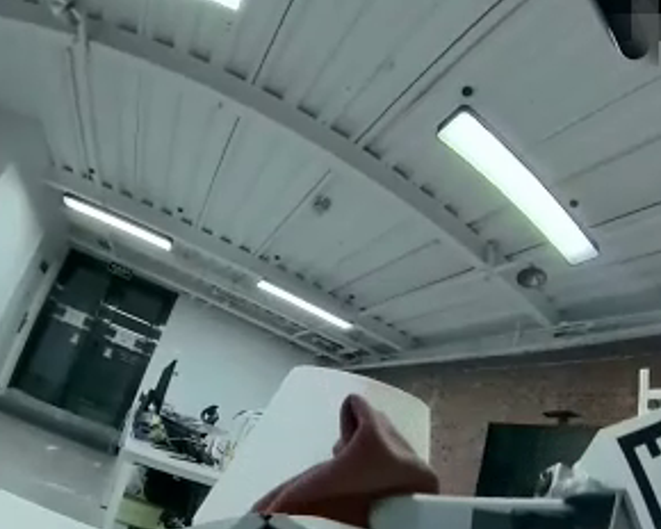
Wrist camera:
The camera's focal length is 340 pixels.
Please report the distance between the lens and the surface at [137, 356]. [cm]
382.4 cm.
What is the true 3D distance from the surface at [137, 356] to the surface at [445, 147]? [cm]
Straight line: 401.4 cm.
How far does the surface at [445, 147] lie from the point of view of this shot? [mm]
About 2149 mm from the camera.
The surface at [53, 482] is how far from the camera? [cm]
It's about 182.2 cm away.
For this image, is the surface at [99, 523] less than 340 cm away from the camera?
yes
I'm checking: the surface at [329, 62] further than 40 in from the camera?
yes
